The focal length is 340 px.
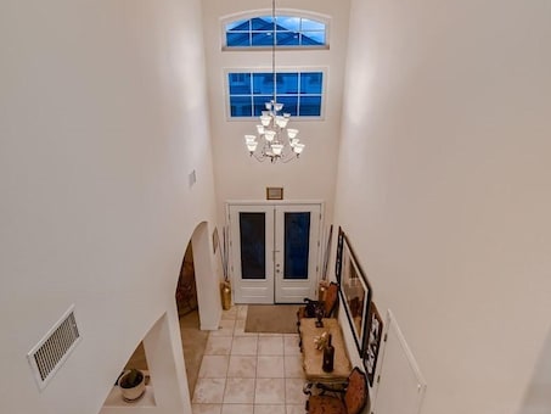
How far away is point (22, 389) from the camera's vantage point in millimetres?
1586

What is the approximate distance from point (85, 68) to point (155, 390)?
3.56 meters

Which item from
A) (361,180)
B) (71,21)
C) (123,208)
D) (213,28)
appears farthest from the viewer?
(213,28)

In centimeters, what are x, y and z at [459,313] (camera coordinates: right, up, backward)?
(108, -62, -201)

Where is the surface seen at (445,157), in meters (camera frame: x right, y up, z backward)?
(1.11, 0.32, -2.25)

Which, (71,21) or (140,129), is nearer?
(71,21)

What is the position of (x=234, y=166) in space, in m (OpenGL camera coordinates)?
(-0.77, 0.75, -6.30)

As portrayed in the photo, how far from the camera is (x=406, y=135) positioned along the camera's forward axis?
2968 millimetres

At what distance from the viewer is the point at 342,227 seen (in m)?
5.68

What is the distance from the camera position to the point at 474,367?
1.83 meters

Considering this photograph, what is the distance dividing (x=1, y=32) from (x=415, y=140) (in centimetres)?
266

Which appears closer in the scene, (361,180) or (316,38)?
(361,180)

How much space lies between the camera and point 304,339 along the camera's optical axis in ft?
17.7

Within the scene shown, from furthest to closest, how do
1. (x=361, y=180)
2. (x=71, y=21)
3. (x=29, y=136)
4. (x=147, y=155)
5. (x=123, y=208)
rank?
(x=361, y=180) → (x=147, y=155) → (x=123, y=208) → (x=71, y=21) → (x=29, y=136)

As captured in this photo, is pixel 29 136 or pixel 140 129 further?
pixel 140 129

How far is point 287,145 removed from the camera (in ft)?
20.4

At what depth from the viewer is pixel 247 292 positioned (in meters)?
7.24

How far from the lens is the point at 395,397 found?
9.92 feet

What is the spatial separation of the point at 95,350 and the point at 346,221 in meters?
3.98

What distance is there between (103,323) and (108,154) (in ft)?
3.88

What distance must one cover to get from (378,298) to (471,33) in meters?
2.53

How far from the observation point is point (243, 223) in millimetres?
6759

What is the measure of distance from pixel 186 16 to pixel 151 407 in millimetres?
4926
